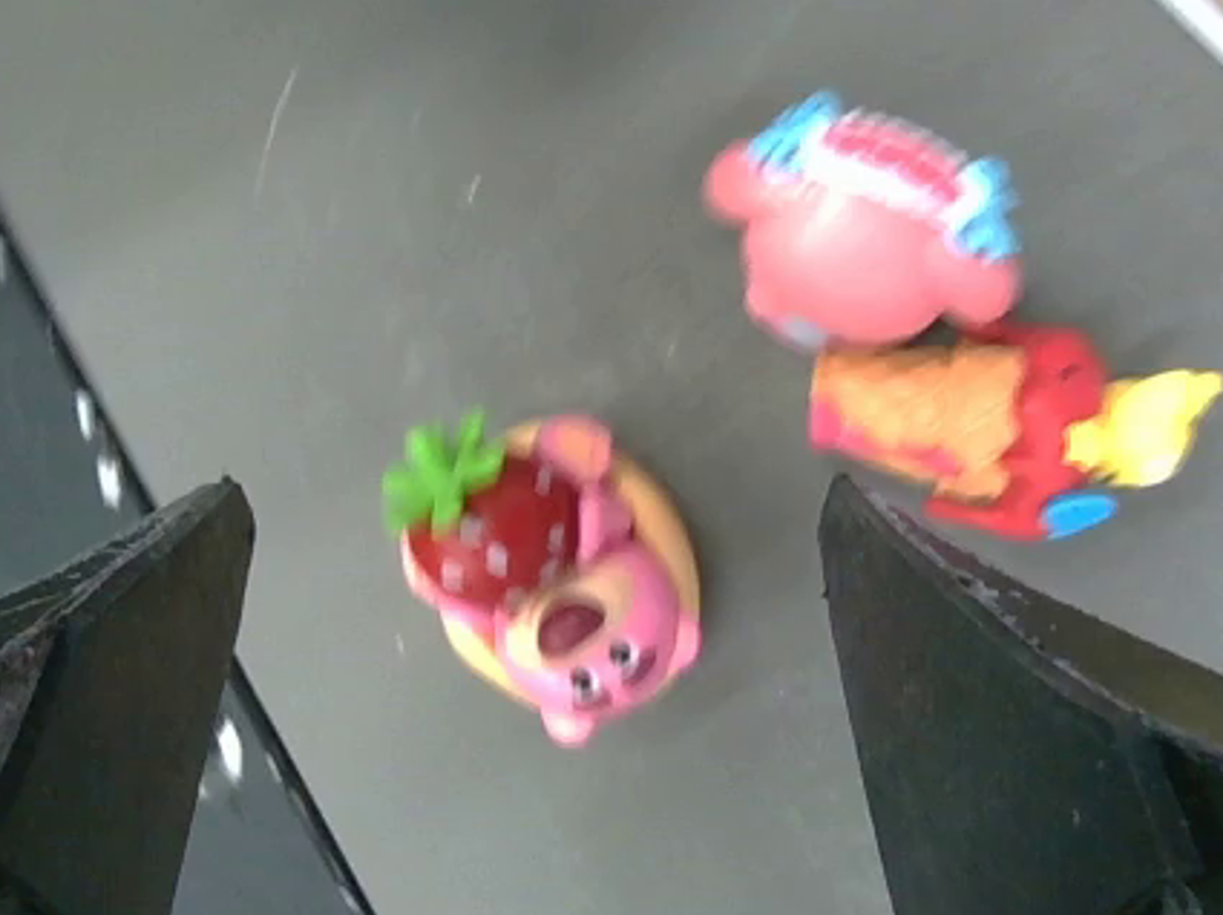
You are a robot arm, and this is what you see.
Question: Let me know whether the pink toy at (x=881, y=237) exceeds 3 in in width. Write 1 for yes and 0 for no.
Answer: 0

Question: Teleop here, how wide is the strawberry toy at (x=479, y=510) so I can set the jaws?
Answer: 1.4 in

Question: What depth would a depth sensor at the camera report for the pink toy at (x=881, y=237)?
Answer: 7.6 in

